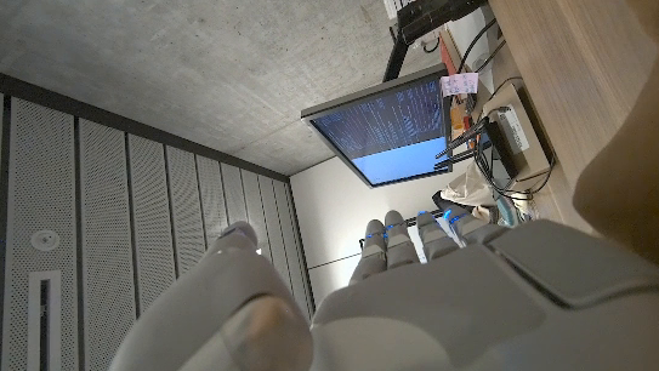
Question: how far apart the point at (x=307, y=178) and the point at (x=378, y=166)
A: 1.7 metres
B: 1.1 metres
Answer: A

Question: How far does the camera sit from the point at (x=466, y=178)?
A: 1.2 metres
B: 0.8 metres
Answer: A

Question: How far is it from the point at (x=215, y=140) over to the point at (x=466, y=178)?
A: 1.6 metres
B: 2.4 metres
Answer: A

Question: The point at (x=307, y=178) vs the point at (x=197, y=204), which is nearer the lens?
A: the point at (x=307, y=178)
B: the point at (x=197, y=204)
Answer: B

